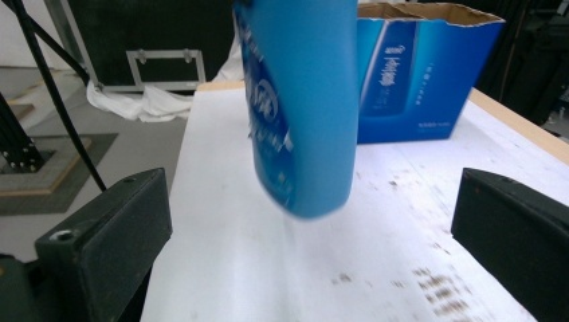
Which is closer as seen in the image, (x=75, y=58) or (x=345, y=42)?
(x=345, y=42)

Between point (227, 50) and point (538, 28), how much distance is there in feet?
5.284

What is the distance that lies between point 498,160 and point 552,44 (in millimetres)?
1542

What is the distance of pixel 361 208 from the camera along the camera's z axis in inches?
12.24

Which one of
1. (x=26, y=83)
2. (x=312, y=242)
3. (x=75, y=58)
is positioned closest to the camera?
(x=312, y=242)

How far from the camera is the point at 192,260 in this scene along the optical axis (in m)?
0.258

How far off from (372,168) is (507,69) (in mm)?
1653

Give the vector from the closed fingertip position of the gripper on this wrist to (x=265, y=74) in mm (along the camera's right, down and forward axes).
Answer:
(-17, -43, 10)

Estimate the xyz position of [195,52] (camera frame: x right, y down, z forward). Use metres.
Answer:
(-0.531, -0.645, 1.742)

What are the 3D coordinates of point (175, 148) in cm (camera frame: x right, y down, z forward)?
(-57.4, -6.5, 153.8)

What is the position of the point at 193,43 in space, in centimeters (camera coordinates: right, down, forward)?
(-52.9, -68.8, 170.8)

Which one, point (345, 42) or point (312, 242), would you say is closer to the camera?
point (345, 42)

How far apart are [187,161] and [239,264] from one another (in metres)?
0.171

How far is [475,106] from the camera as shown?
51.4 cm

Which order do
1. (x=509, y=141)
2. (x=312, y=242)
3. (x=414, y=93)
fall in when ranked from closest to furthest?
(x=312, y=242) → (x=414, y=93) → (x=509, y=141)

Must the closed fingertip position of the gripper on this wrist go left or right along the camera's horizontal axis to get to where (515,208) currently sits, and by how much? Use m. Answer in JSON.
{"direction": "right", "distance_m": 0.047}

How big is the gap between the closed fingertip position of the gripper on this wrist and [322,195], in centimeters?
3.9

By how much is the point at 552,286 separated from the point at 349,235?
0.739ft

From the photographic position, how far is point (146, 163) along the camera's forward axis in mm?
1434

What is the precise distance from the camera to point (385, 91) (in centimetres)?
36.2

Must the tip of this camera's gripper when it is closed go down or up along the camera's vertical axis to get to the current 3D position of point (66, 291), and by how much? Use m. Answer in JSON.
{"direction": "down", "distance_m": 0.018}

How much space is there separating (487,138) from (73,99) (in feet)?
7.739

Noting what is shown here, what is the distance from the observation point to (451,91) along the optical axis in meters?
0.374

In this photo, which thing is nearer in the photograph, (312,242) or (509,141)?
(312,242)

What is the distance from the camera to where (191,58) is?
1.759 m

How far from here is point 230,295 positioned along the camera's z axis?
0.233 m

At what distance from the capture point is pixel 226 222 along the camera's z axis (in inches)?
11.57
